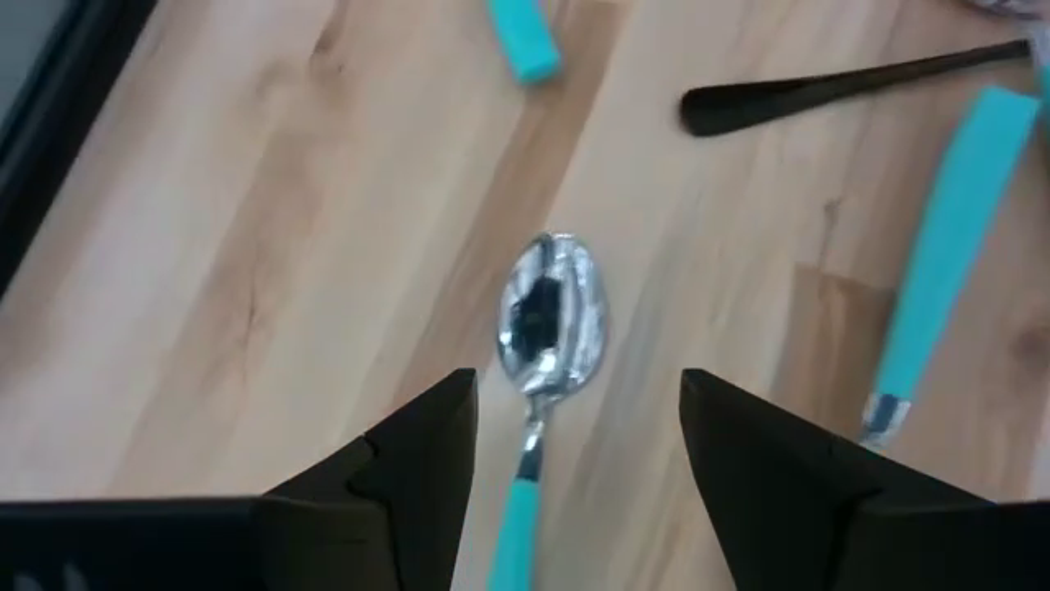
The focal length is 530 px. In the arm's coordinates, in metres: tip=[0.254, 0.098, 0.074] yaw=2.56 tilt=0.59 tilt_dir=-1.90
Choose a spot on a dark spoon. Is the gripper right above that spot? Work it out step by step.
Dark spoon: pixel (727, 107)
Where the gripper would land: (598, 404)
Error right in the image ≈ 0.052 m
Error up in the image ≈ 0.108 m
Image right, in the arm's axes = (cos(yaw), sin(yaw)) = (cos(2.56), sin(2.56)) = (-0.836, 0.549)
Image up, in the arm's axes = (-sin(yaw), cos(yaw)) = (-0.549, -0.836)
Move = error right × image right + error up × image up = 0.052 × (-0.836, 0.549) + 0.108 × (-0.549, -0.836) = (-0.103, -0.062) m
Goal = tip + move = (0.254, 0.098) + (-0.103, -0.062) = (0.151, 0.036) m
Distance to move = √((-0.103)² + (-0.062)²) = 0.120 m
Lined up (within 0.02 m)? 0.120 ≥ 0.02, so no
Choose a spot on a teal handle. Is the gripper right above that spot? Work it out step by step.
Teal handle: pixel (986, 148)
Where the gripper would land: (598, 404)
Error right in the image ≈ 0.129 m
Error up in the image ≈ 0.079 m
Image right, in the arm's axes = (cos(yaw), sin(yaw)) = (cos(2.56), sin(2.56)) = (-0.836, 0.549)
Image up, in the arm's axes = (-sin(yaw), cos(yaw)) = (-0.549, -0.836)
Move = error right × image right + error up × image up = 0.129 × (-0.836, 0.549) + 0.079 × (-0.549, -0.836) = (-0.151, 0.005) m
Goal = tip + move = (0.254, 0.098) + (-0.151, 0.005) = (0.103, 0.103) m
Distance to move = √((-0.151)² + 0.005²) = 0.151 m
Lined up (within 0.02 m)? 0.151 ≥ 0.02, so no
